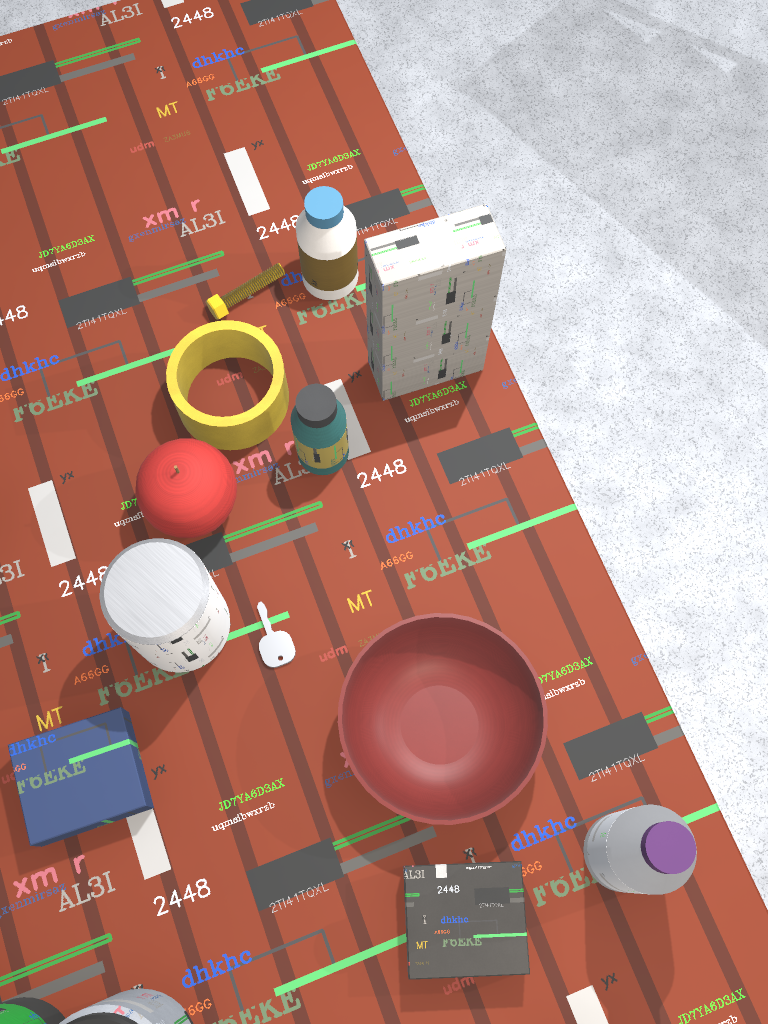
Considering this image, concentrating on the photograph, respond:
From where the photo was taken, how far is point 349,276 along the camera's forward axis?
0.884 m

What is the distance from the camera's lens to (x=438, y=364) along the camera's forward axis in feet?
2.773

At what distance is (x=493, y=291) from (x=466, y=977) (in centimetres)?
48.2

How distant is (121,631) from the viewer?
27.66 inches

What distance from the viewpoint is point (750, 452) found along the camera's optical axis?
155.1cm

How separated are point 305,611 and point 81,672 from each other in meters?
0.175

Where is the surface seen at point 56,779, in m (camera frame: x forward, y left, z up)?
(0.749, 0.232, -0.189)

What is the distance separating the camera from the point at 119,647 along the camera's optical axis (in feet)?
2.653

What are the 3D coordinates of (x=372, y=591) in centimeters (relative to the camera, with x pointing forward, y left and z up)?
(82.3, 0.9, -6.2)

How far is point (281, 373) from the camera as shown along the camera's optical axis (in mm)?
831

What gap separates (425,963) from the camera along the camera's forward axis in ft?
2.328

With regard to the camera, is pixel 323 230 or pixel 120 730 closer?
pixel 120 730

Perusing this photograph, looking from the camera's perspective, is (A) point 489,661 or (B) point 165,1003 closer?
(B) point 165,1003

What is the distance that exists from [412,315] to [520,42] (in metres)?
1.246

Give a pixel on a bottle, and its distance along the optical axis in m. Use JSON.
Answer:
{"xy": [327, 245], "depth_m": 0.833}

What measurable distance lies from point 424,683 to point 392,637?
50mm

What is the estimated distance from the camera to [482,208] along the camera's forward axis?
2.372 feet
